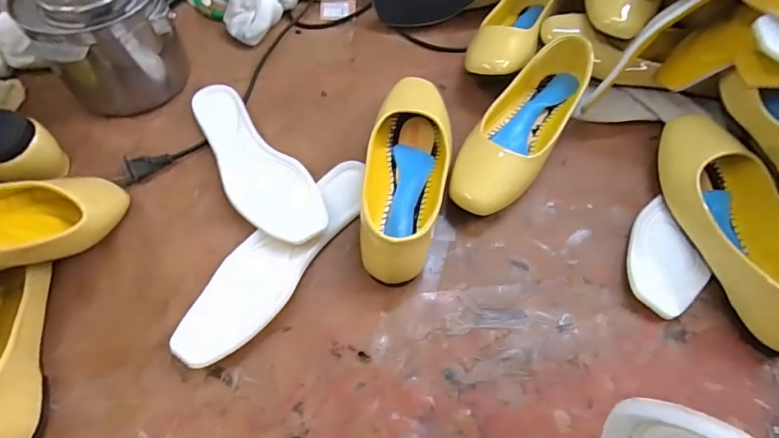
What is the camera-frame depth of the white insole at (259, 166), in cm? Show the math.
Opposite edges: (192, 97), (317, 235)
Physical span parallel to the image plane: about 19.4 cm
Span in the image = sqrt((317 - 192)^2 + (235 - 97)^2) = 186 px
Focal length: about 440 px
Distance from the camera = focal length * physical span / span in the image = 440 * 19.4 / 186 = 45.9 cm
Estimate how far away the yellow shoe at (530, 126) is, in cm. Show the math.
Opposite edges: (583, 37), (467, 211)
Physical span parallel to the image plane: about 22.3 cm
Span in the image = sqrt((583 - 467)^2 + (211 - 37)^2) = 209 px
Distance from the camera = focal length * physical span / span in the image = 440 * 22.3 / 209 = 46.9 cm
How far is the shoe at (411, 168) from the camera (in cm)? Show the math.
Opposite edges: (423, 78), (380, 282)
Physical span parallel to the image plane: about 20.6 cm
Span in the image = sqrt((423 - 380)^2 + (282 - 78)^2) = 208 px
Distance from the camera = focal length * physical span / span in the image = 440 * 20.6 / 208 = 43.6 cm
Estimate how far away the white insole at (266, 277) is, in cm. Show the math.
Opposite edges: (358, 161), (186, 365)
Physical span parallel to the image plane: about 24.3 cm
Span in the image = sqrt((358 - 186)^2 + (365 - 161)^2) = 267 px
Distance from the camera = focal length * physical span / span in the image = 440 * 24.3 / 267 = 40.0 cm
